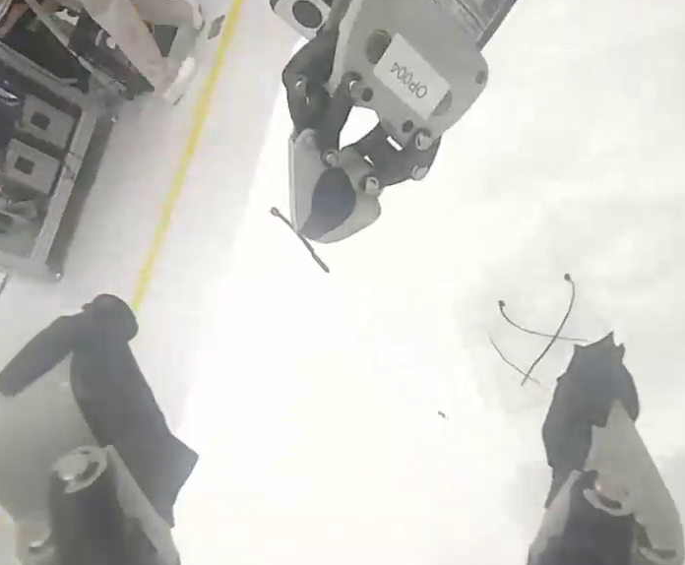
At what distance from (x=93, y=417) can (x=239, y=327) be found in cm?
50.9

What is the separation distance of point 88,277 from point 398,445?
2.816 meters

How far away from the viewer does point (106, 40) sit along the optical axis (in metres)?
2.784

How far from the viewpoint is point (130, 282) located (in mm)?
2371

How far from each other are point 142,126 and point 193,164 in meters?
0.802

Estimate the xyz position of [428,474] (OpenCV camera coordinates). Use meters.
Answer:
(0.075, 0.169, 0.360)

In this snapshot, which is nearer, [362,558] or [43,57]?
[362,558]

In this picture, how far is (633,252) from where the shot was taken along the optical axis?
1.074 feet

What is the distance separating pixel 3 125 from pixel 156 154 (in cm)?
107.8

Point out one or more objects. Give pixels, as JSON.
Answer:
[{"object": "held zip tie", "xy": [301, 239]}]

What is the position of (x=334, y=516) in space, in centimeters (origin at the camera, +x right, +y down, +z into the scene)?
(-0.8, 23.0, 40.2)

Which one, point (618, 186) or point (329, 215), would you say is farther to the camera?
point (618, 186)

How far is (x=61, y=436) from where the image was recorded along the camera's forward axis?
79mm

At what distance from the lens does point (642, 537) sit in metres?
0.072

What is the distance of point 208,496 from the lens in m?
0.518

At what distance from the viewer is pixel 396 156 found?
230 mm

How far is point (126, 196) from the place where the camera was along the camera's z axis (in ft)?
8.944

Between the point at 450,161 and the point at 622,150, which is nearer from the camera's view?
the point at 622,150
